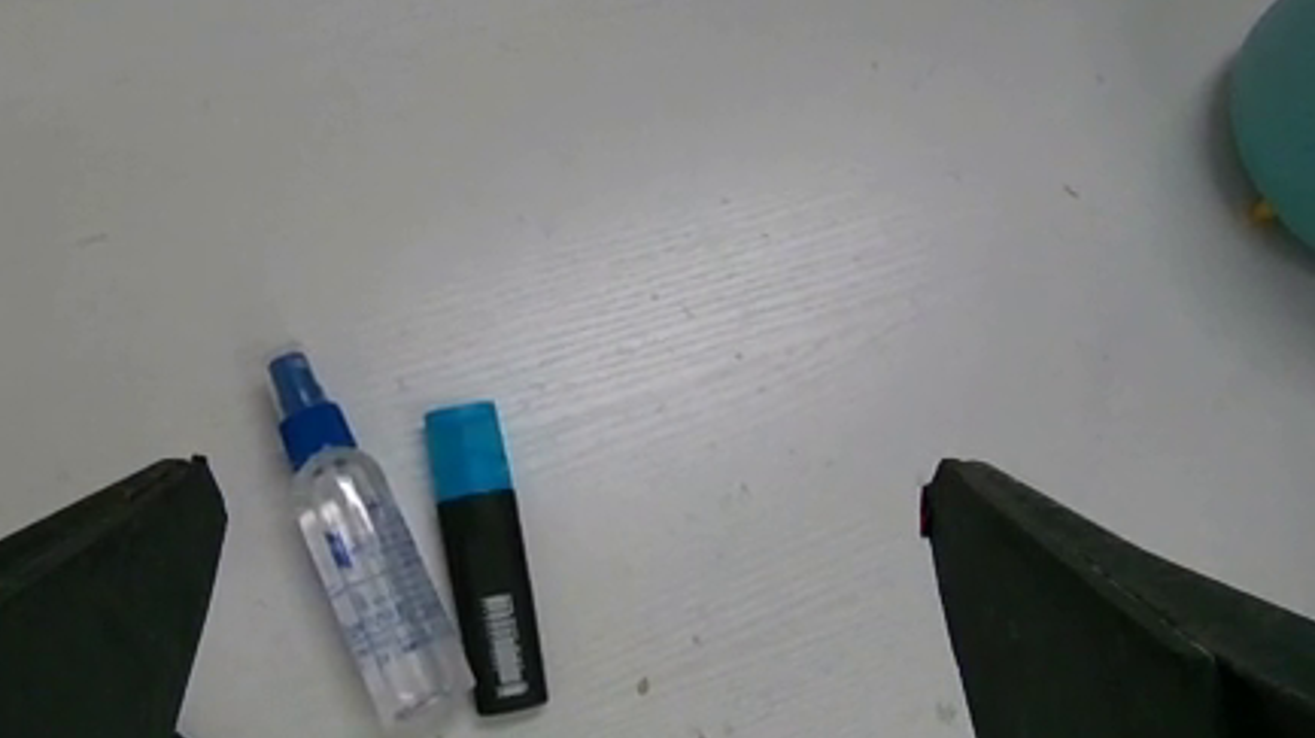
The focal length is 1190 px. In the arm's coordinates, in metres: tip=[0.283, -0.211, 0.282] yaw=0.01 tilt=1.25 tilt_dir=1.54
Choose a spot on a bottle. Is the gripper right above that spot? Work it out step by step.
Bottle: pixel (362, 575)
Going straight down, the gripper lands at: (490, 680)
Offset right in the picture ≈ -0.043 m
Offset up in the picture ≈ 0.032 m
Picture right, in the arm's axes = (cos(yaw), sin(yaw)) = (cos(0.01), sin(0.01)) = (1.000, 0.010)
Picture up, in the arm's axes = (-sin(yaw), cos(yaw)) = (-0.010, 1.000)
Move = offset right × picture right + offset up × picture up = -0.043 × (1.000, 0.010) + 0.032 × (-0.010, 1.000) = (-0.043, 0.032) m
New position = tip + move = (0.283, -0.211) + (-0.043, 0.032) = (0.240, -0.179) m
Length of the move = √((-0.043)² + 0.032²) = 0.054 m
Lined up (within 0.02 m)? 0.054 ≥ 0.02, so no
